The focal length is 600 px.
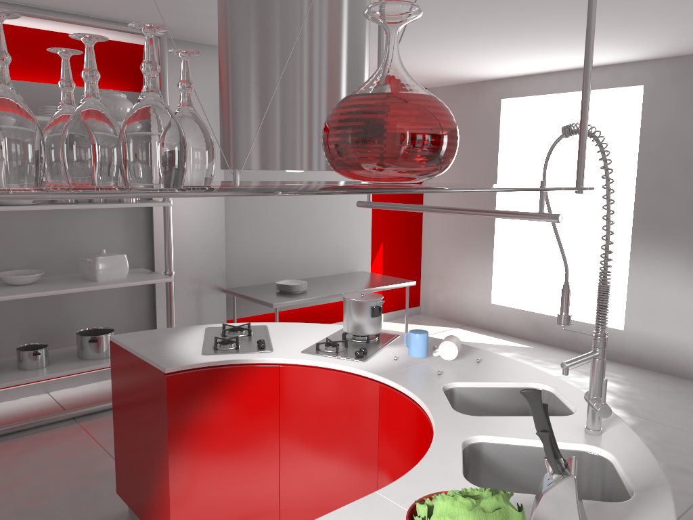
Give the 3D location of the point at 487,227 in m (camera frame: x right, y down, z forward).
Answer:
(1.48, -0.34, 6.30)

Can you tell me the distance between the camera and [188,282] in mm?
4711

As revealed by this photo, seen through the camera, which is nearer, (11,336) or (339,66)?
(339,66)

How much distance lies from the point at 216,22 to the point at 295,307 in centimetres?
259

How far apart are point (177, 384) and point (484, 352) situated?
1296 mm

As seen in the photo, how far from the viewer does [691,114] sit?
15.6ft

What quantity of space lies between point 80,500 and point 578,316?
4587 mm

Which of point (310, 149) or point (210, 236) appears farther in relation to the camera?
point (210, 236)

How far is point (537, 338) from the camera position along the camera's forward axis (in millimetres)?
5968

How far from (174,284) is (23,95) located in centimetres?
165

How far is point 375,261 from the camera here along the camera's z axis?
21.5ft

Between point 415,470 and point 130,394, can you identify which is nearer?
point 415,470

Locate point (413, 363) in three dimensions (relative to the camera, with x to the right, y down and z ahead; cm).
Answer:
(27, 42, 245)

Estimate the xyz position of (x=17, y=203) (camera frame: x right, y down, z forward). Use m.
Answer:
(-1.89, -0.33, 3.45)

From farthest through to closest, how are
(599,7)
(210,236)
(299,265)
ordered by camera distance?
(299,265), (210,236), (599,7)

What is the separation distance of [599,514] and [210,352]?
1.65 metres

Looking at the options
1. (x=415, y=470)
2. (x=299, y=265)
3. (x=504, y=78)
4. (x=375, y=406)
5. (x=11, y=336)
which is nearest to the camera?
(x=415, y=470)

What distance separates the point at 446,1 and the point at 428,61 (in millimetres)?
1857

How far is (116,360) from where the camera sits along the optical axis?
2.75 m

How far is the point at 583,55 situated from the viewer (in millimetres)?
4799

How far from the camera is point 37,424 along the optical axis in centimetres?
384

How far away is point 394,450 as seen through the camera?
88.3 inches

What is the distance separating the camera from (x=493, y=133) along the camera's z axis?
614cm
